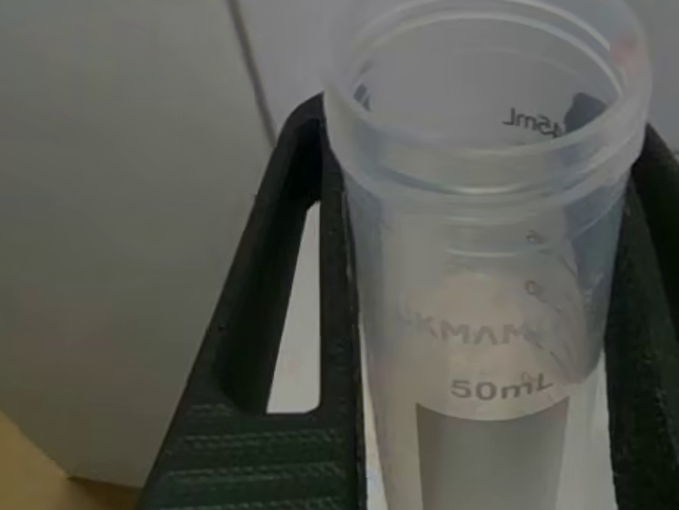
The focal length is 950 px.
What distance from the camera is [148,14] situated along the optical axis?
483 mm

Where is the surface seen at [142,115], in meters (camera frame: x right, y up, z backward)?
(-0.117, 0.084, -0.569)

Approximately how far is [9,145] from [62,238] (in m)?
0.116

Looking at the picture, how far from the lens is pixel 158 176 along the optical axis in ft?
2.044

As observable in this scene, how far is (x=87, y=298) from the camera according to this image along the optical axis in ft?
2.684

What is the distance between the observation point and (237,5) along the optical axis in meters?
0.460

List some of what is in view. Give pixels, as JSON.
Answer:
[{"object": "emptied test tube", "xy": [486, 249]}]

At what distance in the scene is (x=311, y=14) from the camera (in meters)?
0.450

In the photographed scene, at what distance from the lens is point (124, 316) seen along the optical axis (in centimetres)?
82.8

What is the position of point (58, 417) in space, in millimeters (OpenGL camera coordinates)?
(-326, -186, -1152)

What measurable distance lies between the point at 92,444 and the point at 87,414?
0.119 metres

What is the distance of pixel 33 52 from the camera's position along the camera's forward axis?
0.540 metres

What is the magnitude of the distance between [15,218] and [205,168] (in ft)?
0.683

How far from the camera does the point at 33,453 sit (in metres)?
1.323
